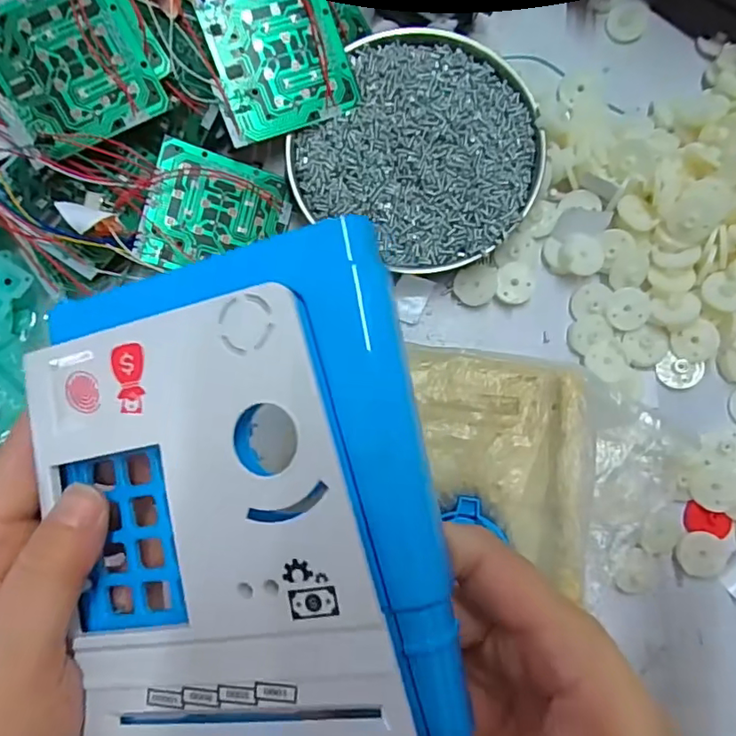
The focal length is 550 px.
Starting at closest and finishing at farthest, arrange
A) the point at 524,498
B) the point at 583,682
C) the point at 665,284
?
the point at 583,682, the point at 524,498, the point at 665,284

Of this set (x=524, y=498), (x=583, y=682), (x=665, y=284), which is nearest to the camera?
(x=583, y=682)

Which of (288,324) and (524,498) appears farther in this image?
(524,498)

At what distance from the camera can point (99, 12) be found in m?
0.264

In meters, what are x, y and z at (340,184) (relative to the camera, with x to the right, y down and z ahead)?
(-0.015, -0.100, 0.297)

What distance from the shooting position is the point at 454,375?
277mm

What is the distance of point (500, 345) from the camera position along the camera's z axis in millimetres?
308

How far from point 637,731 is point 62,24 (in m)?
0.365

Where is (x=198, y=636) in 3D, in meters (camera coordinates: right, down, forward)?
(-0.051, 0.080, 0.164)

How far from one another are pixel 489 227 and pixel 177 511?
0.672ft

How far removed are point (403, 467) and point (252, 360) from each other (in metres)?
0.055

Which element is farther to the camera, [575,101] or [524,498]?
[575,101]

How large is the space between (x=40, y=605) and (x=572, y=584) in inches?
8.25

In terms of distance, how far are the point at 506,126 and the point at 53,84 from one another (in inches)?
9.03

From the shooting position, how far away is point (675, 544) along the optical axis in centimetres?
28.8

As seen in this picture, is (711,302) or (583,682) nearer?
(583,682)

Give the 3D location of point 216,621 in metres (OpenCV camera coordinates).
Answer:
(-0.045, 0.075, 0.162)

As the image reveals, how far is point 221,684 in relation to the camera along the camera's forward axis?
6.41 inches

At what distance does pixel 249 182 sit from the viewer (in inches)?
11.83

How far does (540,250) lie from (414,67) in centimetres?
12.2

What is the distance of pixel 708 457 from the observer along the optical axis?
0.956 ft

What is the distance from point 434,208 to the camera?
29.2 cm

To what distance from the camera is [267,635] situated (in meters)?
0.157
